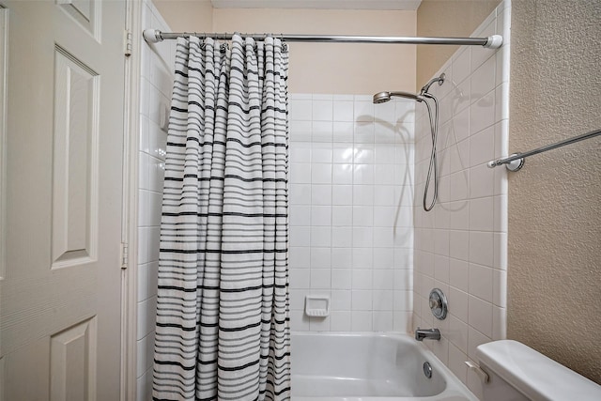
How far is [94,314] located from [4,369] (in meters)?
0.26

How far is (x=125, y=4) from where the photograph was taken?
98 cm

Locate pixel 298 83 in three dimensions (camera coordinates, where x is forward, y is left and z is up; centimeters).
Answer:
(175, 2, 78)

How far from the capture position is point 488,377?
0.75 meters

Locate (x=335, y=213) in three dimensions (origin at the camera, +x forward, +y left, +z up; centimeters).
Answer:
(170, -23, -8)

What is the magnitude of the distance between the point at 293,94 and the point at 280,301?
1.30 m

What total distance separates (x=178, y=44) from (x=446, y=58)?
4.17 feet

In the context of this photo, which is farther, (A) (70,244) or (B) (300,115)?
(B) (300,115)

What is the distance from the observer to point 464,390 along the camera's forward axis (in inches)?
42.2

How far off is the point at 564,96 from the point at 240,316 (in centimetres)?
120

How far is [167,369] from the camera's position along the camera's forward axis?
38.3 inches

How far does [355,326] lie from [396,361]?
30cm

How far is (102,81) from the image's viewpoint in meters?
0.87

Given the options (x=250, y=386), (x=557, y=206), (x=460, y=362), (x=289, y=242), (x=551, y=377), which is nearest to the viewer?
(x=551, y=377)

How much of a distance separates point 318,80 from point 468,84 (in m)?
0.90

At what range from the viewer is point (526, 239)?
0.85m

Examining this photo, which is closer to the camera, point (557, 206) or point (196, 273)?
point (557, 206)

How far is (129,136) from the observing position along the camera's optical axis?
97 cm

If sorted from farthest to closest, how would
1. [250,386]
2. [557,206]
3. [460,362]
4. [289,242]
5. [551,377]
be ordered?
[289,242] > [460,362] > [250,386] > [557,206] > [551,377]

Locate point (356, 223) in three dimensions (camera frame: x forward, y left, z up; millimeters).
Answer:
(1700, -358, -150)

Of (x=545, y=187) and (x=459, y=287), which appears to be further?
(x=459, y=287)

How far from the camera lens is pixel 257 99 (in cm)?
102

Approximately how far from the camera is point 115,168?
92 centimetres
